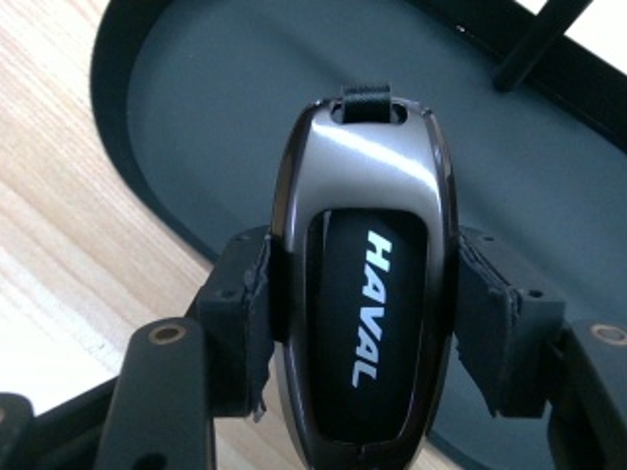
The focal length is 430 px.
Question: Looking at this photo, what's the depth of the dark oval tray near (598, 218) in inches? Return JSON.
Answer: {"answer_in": 7.1}

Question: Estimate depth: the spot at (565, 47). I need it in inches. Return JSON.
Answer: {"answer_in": 6.6}

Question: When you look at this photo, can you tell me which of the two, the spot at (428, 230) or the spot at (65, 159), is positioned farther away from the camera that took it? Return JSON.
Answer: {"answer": "spot at (65, 159)"}

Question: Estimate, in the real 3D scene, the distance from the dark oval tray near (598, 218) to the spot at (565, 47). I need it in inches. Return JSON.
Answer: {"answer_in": 2.9}

